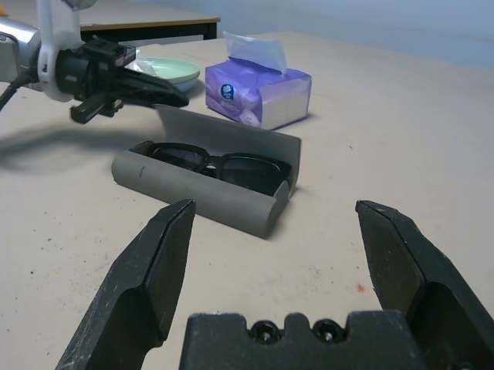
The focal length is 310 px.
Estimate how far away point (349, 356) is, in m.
0.05
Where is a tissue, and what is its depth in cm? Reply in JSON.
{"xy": [252, 89], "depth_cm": 38.2}
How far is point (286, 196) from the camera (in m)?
0.27
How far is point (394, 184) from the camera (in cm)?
31.1
